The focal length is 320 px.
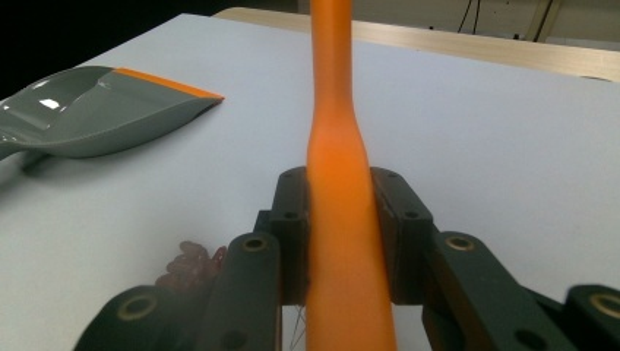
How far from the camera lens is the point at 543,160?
202mm

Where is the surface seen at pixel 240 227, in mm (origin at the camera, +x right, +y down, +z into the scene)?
(-42, 32, 196)

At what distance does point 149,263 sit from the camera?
0.18m

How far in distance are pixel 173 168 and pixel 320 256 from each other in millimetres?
197

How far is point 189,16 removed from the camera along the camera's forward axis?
50.1 cm

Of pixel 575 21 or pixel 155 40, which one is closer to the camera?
pixel 155 40

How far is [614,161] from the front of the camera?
0.636 feet

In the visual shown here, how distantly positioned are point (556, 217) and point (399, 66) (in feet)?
0.63

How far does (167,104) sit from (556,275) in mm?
323

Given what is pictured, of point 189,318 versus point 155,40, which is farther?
point 155,40

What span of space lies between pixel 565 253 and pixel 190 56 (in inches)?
15.99

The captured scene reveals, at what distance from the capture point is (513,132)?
0.733ft

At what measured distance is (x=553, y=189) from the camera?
186mm

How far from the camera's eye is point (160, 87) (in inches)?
13.12

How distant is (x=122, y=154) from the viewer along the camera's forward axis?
0.873 feet

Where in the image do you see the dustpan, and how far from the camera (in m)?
[94,110], 0.323 m

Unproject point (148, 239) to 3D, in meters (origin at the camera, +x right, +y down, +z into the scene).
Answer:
(-0.101, 0.040, 0.198)

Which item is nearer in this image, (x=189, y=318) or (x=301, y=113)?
(x=189, y=318)
